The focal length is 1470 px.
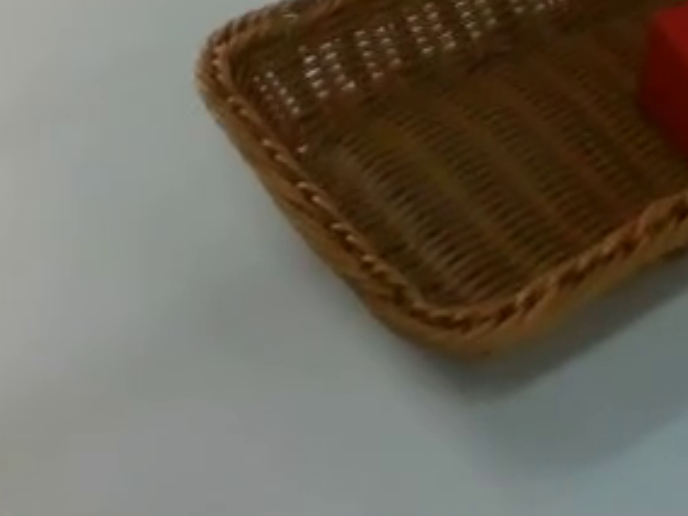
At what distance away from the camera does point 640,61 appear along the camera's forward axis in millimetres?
656

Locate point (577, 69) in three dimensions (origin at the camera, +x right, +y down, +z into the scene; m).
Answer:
(0.105, -0.085, 0.656)

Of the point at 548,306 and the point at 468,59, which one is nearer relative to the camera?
the point at 548,306

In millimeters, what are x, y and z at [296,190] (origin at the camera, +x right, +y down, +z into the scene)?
(-17, -25, 546)

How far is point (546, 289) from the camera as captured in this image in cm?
51.2

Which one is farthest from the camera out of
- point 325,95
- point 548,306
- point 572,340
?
point 325,95

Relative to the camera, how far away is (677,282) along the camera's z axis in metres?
0.585

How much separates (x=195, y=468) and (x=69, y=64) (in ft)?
0.784

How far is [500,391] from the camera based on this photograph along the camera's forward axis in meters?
0.556

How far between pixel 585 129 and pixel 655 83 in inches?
1.46

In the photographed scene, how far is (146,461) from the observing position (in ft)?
1.800

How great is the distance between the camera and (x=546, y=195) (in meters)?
0.606

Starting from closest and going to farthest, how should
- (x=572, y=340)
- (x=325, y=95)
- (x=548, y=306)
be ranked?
(x=548, y=306), (x=572, y=340), (x=325, y=95)

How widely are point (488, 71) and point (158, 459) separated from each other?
0.233 m

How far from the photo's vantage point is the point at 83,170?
65.1 centimetres

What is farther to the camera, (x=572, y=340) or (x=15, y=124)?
(x=15, y=124)

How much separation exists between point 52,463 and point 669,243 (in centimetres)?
23.8

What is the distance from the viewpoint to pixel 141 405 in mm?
565

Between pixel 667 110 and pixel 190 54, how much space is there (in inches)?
8.98

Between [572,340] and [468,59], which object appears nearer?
[572,340]

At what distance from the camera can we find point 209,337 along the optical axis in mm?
585

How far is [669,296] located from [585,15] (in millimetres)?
161

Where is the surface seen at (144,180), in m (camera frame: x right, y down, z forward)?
(-0.085, -0.033, 0.645)
